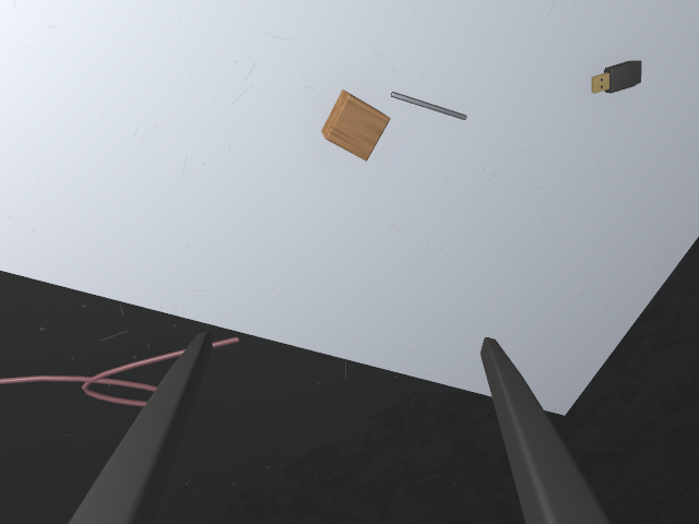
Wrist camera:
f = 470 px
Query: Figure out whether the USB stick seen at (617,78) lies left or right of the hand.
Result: right
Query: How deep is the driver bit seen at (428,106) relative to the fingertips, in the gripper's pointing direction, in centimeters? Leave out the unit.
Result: 23.9
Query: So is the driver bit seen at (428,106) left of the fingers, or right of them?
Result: right
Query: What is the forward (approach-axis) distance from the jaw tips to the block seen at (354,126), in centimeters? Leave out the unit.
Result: 19.9
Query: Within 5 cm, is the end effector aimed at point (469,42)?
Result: No.
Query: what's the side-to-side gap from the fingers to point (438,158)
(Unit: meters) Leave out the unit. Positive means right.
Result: 0.069
